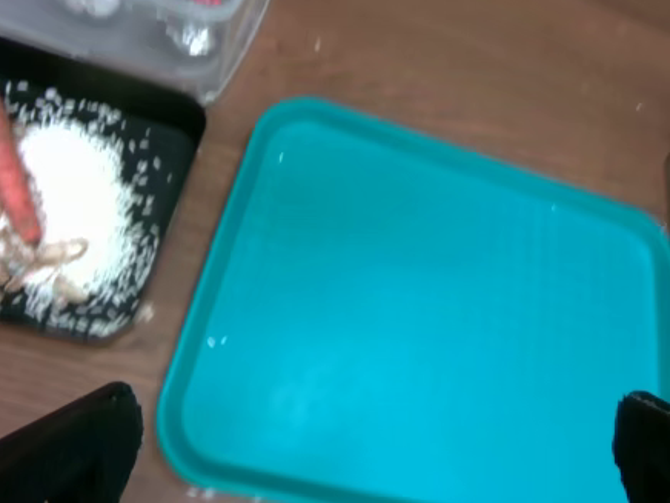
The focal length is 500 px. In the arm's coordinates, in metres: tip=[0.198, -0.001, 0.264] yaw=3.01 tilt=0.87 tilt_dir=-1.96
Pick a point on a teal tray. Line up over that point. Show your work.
Teal tray: pixel (434, 317)
Going straight down, the gripper lands at: (260, 422)
Gap right in the picture ≈ 0.130 m
Gap up in the picture ≈ 0.080 m
Picture right, in the arm's axes = (cos(yaw), sin(yaw)) = (cos(3.01), sin(3.01)) = (-0.991, 0.131)
Picture up, in the arm's axes = (-sin(yaw), cos(yaw)) = (-0.131, -0.991)
Move = gap right · picture right + gap up · picture up = 0.130 · (-0.991, 0.131) + 0.080 · (-0.131, -0.991) = (-0.139, -0.062) m
Target = tip + move = (0.198, -0.001) + (-0.139, -0.062) = (0.059, -0.063) m
Distance to move = √((-0.139)² + (-0.062)²) = 0.152 m
Lined up already (within 0.02 m)? 0.152 ≥ 0.02, so no
